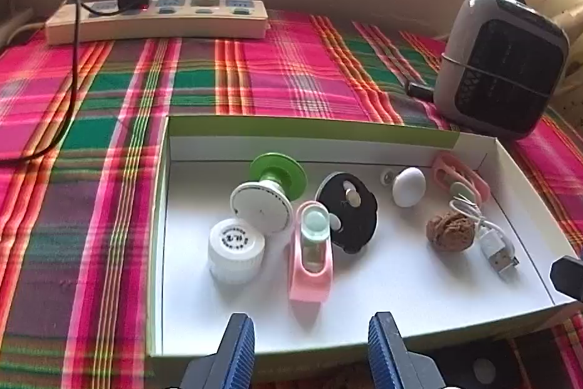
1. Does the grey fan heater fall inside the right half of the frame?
yes
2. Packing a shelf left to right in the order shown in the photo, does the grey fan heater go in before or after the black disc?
after
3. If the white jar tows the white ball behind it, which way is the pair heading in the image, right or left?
left
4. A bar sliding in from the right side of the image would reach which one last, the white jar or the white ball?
the white jar
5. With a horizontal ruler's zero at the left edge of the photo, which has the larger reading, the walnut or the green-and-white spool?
the walnut
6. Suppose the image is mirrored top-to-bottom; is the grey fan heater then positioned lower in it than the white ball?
yes
